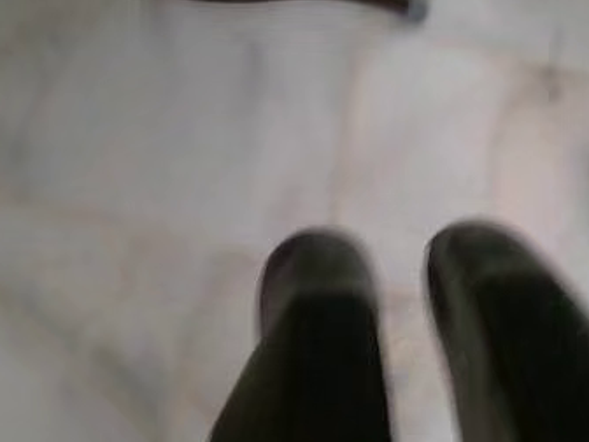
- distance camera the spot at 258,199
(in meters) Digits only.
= 0.711
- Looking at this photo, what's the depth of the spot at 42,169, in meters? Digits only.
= 0.788
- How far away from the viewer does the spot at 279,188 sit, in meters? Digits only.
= 0.708
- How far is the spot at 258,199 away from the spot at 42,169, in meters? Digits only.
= 0.255
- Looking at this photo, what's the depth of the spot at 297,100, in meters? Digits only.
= 0.732
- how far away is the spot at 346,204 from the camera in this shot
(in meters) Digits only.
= 0.687
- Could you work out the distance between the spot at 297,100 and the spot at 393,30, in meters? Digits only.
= 0.124
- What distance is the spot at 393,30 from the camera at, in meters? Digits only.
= 0.732
